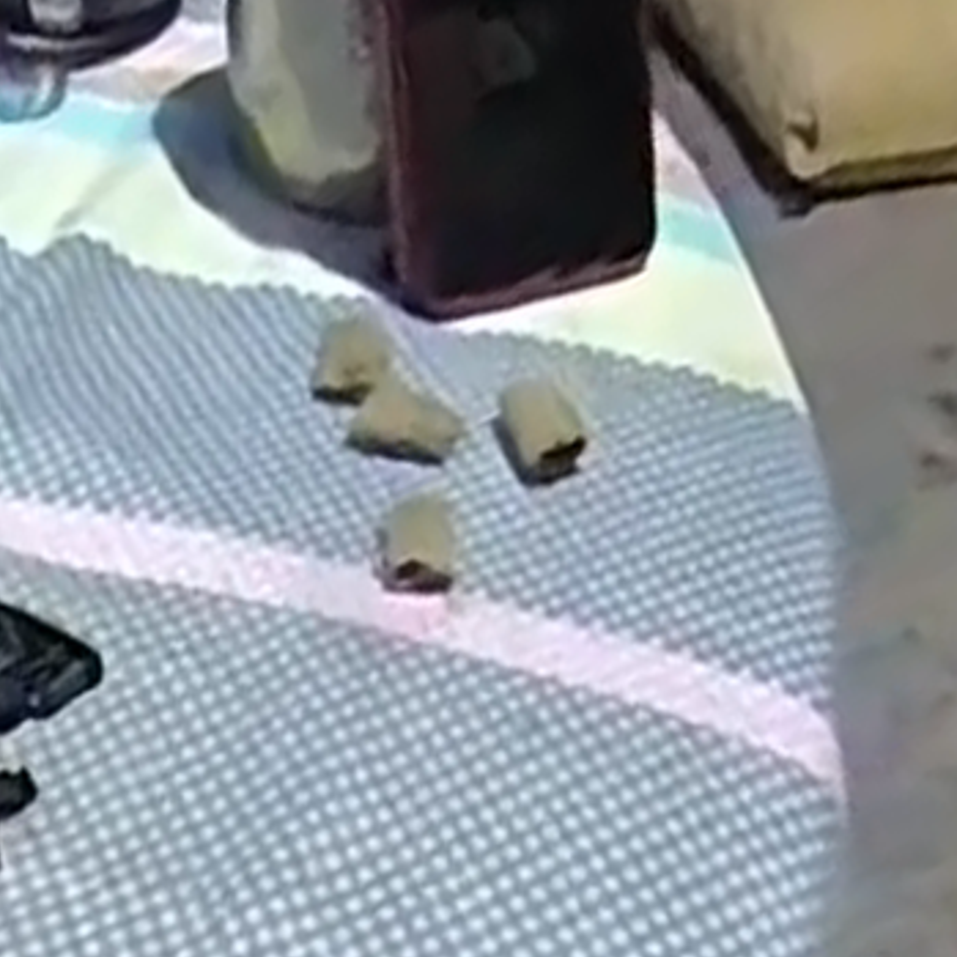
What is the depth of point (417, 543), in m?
0.481
